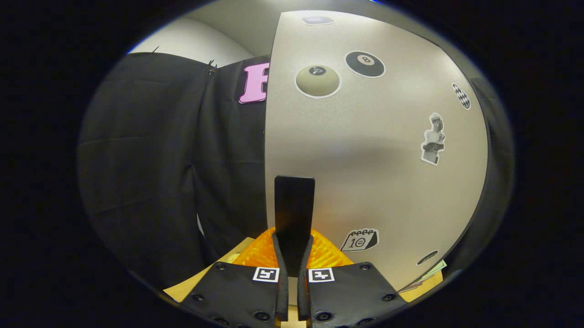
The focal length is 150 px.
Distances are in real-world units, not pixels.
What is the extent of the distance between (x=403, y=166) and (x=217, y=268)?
6.56 inches

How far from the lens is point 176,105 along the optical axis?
522 mm

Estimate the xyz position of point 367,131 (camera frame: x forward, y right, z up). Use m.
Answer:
(0.111, 0.064, 0.035)

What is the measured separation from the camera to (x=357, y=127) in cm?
11.3

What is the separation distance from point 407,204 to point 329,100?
13.8cm

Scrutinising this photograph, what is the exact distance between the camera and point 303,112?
0.402 ft

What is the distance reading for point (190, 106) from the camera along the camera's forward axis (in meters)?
0.545

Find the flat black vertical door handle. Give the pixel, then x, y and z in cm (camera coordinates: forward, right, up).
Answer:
(294, 207), at (10.0, 0.1, -3.2)

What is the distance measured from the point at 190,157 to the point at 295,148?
26.88 inches

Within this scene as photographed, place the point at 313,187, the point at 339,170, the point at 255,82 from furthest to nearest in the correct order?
1. the point at 255,82
2. the point at 339,170
3. the point at 313,187

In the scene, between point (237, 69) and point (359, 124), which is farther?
point (237, 69)

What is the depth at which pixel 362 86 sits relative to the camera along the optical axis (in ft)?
0.343

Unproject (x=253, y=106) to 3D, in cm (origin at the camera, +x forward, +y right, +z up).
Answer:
(54.7, -16.4, 28.7)

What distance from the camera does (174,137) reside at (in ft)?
1.694

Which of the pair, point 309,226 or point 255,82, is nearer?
point 309,226

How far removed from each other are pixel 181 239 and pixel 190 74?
1034 mm

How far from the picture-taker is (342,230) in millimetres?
129

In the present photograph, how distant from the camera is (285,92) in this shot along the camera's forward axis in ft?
0.406
